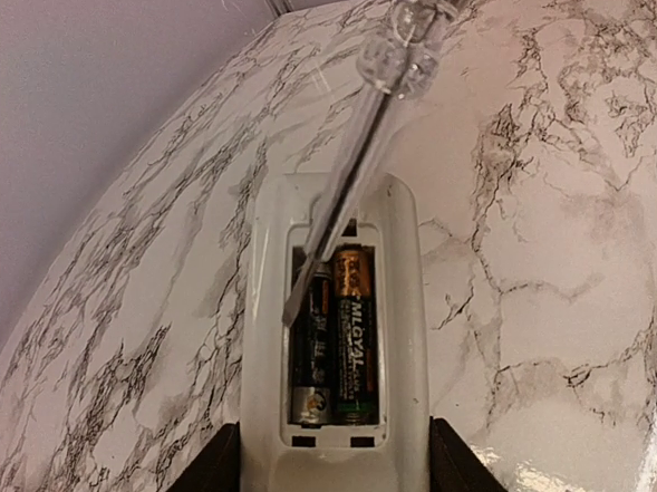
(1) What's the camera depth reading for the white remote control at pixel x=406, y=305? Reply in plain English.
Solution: 94 millimetres.
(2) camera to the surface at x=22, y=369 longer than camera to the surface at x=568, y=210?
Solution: Yes
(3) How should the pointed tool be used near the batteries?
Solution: Gently, without puncturing their casings.
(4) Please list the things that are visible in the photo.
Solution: A white device with an open compartment, two batteries, a tool with a clear handle, dark gripper tips and a marble-patterned surface are visible.
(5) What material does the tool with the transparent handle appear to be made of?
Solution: Its handle appears to be clear plastic, and its shaft appears to be metal.
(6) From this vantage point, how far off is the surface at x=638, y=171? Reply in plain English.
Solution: 174 millimetres, roughly.
